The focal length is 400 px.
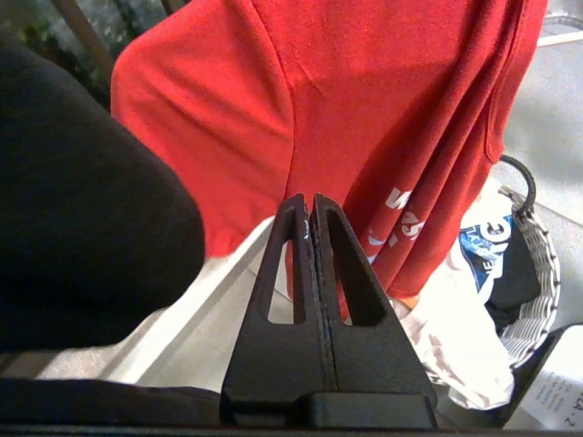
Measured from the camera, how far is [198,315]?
3.183 ft

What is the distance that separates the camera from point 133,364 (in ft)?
2.805

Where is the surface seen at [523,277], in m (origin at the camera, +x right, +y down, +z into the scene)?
(0.401, 0.103, 0.699)

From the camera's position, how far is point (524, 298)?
2.260 feet

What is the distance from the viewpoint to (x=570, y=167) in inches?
42.71

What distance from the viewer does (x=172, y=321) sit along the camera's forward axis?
0.894 metres

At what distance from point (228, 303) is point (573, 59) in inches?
49.16

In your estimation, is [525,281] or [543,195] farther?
[543,195]

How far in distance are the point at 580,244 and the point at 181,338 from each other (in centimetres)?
101.6

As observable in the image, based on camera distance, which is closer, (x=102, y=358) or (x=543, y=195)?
(x=102, y=358)

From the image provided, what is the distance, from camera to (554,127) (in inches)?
44.74

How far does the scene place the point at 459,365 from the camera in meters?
0.605

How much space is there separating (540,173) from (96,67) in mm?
1091

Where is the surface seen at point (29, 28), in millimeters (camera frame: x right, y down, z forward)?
(-288, -209, 418)

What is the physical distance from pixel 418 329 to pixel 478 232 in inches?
7.90

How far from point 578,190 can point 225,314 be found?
977 millimetres

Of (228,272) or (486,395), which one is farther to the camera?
(228,272)

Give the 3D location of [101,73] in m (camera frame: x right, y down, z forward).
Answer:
(-0.251, -0.192, 0.511)

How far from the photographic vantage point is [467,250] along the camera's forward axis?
680 millimetres

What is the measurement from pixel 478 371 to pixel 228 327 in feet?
1.948

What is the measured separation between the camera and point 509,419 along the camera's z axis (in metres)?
0.663
